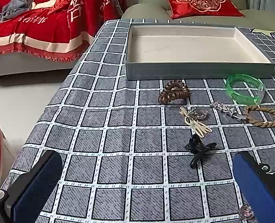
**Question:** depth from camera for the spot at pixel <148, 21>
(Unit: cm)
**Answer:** Estimated at 59.0cm.

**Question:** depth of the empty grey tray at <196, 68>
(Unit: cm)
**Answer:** Looks like 33.4cm.

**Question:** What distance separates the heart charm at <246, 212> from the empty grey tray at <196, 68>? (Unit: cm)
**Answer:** roughly 24.3cm

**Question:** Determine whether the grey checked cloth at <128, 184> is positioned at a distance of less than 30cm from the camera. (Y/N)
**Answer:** Y.

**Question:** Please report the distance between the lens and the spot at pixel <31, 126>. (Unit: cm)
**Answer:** Close to 103.5cm.

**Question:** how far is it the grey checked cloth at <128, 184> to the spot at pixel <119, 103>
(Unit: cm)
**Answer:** Just about 13.5cm.

